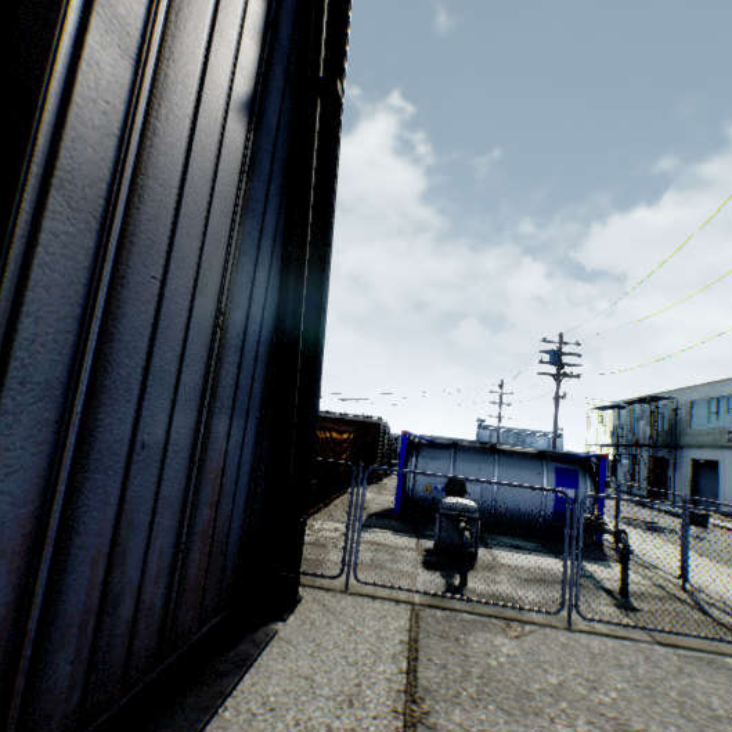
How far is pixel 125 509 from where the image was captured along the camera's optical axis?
2660 mm

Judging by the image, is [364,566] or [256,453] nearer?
[256,453]

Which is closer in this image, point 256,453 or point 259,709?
point 259,709

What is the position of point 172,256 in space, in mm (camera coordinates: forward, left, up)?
(2898, 1246, 701)

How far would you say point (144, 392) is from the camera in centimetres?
274

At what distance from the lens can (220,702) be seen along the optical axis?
11.1ft

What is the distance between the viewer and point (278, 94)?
4.37 meters

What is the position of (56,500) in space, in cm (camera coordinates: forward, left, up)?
(215, 149, -65)

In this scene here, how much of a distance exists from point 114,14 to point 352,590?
7939 mm

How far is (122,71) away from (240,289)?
5.94ft

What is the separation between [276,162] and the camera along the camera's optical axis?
14.6 ft

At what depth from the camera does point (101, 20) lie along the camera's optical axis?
2.17m

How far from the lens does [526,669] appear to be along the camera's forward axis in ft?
14.9

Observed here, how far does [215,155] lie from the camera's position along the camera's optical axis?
3.31 m

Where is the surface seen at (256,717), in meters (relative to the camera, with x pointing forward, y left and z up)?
(3.32, 0.83, -2.67)

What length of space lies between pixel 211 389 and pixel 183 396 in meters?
0.40

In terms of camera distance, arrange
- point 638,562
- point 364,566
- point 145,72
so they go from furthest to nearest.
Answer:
1. point 638,562
2. point 364,566
3. point 145,72

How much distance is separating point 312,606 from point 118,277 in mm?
4735

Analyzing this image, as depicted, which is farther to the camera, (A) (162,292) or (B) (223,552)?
(B) (223,552)

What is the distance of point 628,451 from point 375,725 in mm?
50240

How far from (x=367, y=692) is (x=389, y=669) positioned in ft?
1.61

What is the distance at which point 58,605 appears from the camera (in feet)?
7.29

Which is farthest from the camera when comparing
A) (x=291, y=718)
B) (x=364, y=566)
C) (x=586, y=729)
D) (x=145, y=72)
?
(x=364, y=566)
